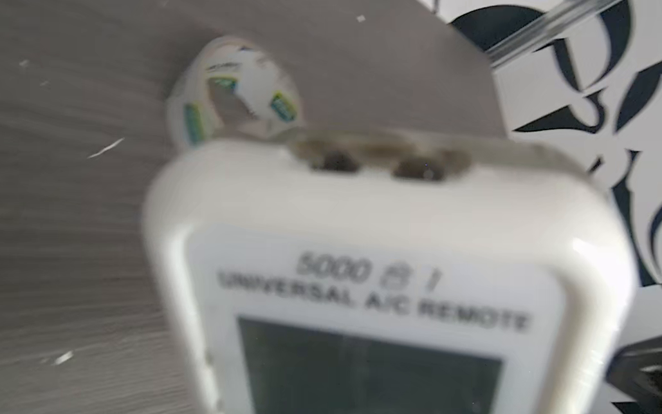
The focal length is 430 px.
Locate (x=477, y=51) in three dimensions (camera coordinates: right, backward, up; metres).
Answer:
(0.275, -0.801, 0.266)

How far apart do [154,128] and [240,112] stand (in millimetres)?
76

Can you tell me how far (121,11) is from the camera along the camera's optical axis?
0.317m

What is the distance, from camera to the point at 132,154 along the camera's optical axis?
0.289 m

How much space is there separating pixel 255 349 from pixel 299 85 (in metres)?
0.390

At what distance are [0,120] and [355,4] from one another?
0.405 m

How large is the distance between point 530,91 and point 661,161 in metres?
0.263

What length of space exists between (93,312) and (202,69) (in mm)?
151

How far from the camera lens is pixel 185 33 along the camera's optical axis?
349 millimetres

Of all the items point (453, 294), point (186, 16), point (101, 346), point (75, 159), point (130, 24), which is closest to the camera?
point (453, 294)

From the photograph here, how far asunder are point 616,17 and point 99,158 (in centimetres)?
83.5

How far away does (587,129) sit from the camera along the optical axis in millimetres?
749

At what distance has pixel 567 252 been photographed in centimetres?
4.0

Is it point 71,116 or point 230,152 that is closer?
point 230,152

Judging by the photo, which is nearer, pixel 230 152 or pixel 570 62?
pixel 230 152

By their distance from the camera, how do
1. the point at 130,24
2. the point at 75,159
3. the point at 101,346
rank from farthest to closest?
the point at 130,24 → the point at 75,159 → the point at 101,346

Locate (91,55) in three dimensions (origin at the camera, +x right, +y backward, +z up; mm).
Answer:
(-150, -293, 88)

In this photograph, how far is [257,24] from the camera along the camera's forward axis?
1.338 ft

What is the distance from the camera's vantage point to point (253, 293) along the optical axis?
49 millimetres

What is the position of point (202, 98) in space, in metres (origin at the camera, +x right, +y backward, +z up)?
(-0.078, -0.282, 0.062)

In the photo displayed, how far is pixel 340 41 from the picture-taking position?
49.5 cm

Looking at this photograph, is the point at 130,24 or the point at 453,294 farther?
the point at 130,24

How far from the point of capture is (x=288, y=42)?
1.413ft
